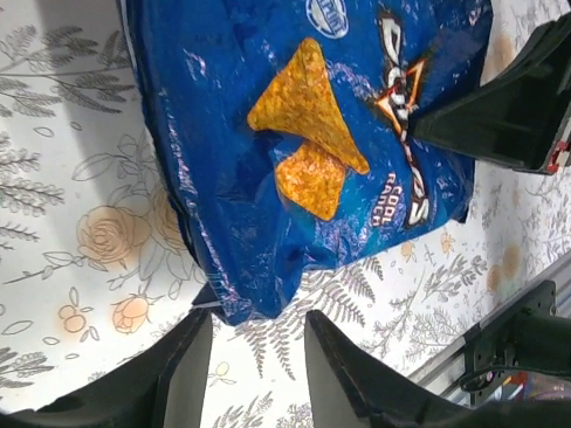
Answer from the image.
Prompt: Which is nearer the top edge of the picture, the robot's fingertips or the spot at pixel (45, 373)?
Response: The robot's fingertips.

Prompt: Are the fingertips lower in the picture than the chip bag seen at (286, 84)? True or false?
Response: True.

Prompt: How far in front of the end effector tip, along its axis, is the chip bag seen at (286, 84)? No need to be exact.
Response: About 13 cm.

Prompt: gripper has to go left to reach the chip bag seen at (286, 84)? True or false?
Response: False.

